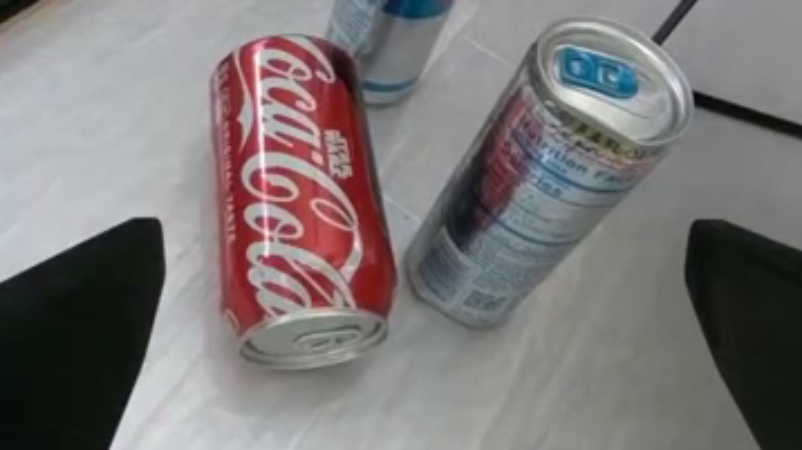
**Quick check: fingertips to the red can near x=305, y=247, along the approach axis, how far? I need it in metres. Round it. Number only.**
0.12

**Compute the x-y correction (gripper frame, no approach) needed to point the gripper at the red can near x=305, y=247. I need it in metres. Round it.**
0.03 to the left; 0.07 down

